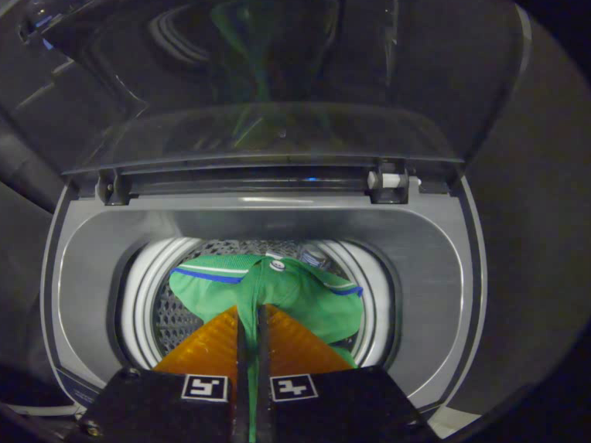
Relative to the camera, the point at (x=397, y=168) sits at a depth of 19 cm.
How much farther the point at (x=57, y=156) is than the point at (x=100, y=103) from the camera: 3 cm.
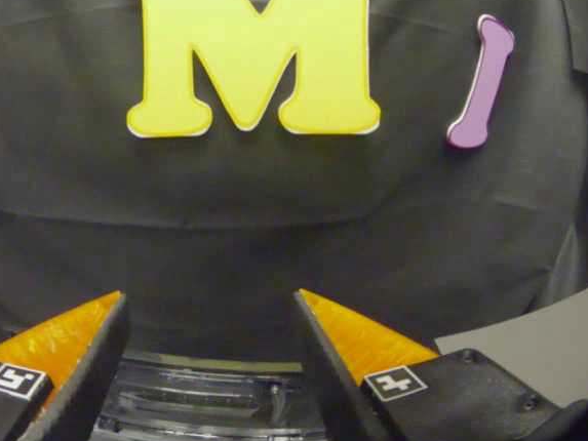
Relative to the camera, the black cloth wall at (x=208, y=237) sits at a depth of 55 cm.
